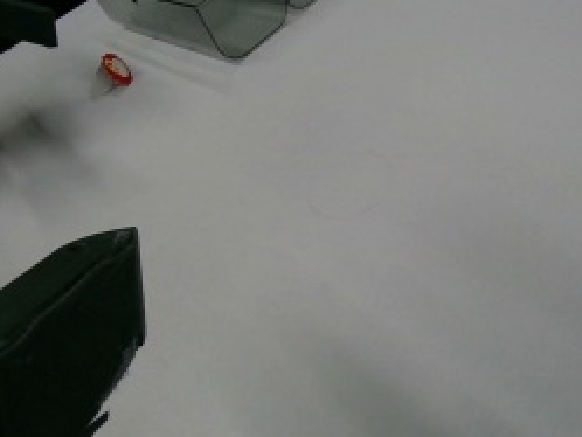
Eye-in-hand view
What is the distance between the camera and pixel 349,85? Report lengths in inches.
10.3

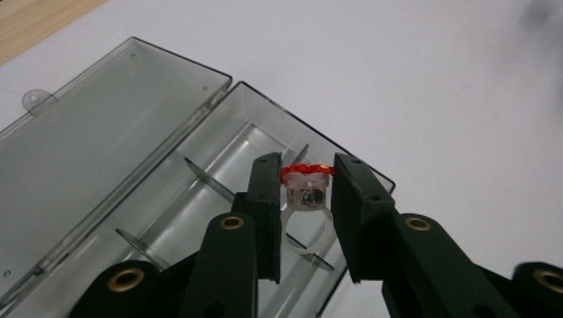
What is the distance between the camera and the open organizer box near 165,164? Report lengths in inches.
7.0

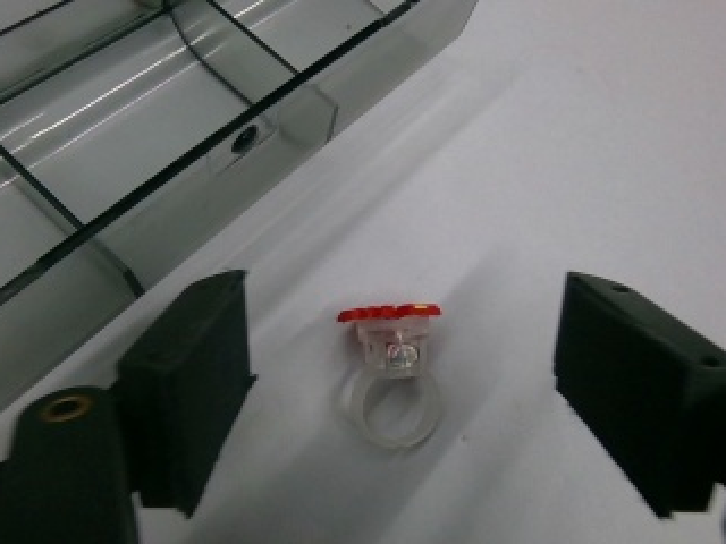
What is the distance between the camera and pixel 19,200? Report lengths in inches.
4.7

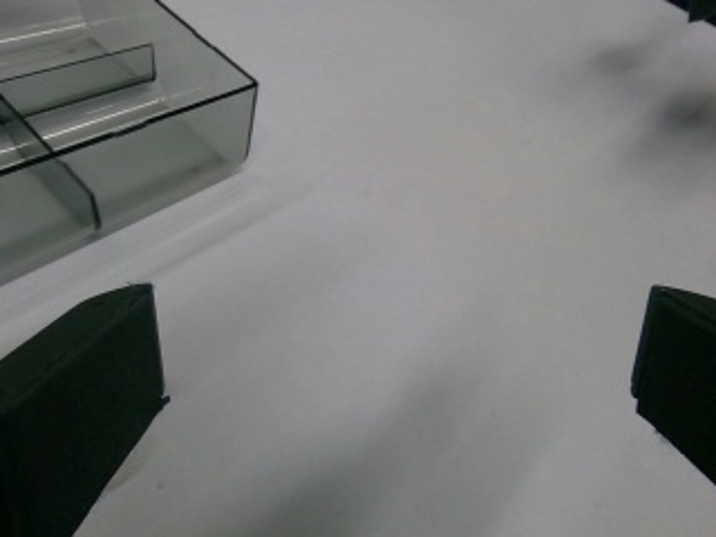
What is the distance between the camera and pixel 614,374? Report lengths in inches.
7.3

